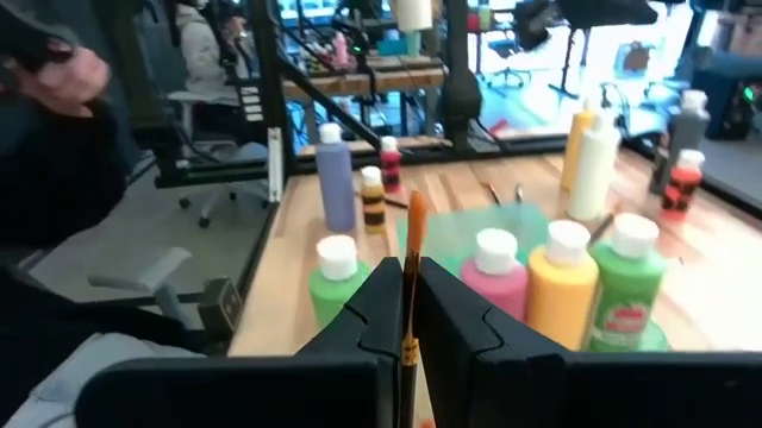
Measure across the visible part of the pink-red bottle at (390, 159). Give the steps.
True size: about 10.0 cm
Edge pixels: (390, 137), (390, 192)
Size in the image = 192 - 137 = 55 px
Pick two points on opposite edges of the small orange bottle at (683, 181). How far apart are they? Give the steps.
True size: about 10.6 cm
Edge pixels: (671, 221), (693, 150)
Size in the image = sqrt((693 - 671)^2 + (221 - 150)^2) = 74 px
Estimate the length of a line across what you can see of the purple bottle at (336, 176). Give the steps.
True size: about 4.7 cm
Edge pixels: (320, 179), (352, 175)
Size in the image = sqrt((352 - 320)^2 + (179 - 175)^2) = 32 px
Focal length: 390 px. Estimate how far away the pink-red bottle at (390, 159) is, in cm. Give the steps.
Distance from the camera = focal length * true size / size in the image = 390 * 10.0 / 55 = 70.9 cm
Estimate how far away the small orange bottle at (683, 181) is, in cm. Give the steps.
Distance from the camera = focal length * true size / size in the image = 390 * 10.6 / 74 = 55.9 cm
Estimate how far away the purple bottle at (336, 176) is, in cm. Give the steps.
Distance from the camera = focal length * true size / size in the image = 390 * 4.7 / 32 = 57.3 cm
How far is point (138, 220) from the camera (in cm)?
247.0
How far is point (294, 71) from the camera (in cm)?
71.8
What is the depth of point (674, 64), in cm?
396.9
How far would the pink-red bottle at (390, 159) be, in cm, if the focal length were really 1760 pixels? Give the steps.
Distance from the camera = focal length * true size / size in the image = 1760 * 10.0 / 55 = 320.0 cm
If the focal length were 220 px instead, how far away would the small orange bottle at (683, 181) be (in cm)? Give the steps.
Distance from the camera = focal length * true size / size in the image = 220 * 10.6 / 74 = 31.5 cm
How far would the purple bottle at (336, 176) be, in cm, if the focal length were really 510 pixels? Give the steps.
Distance from the camera = focal length * true size / size in the image = 510 * 4.7 / 32 = 74.9 cm
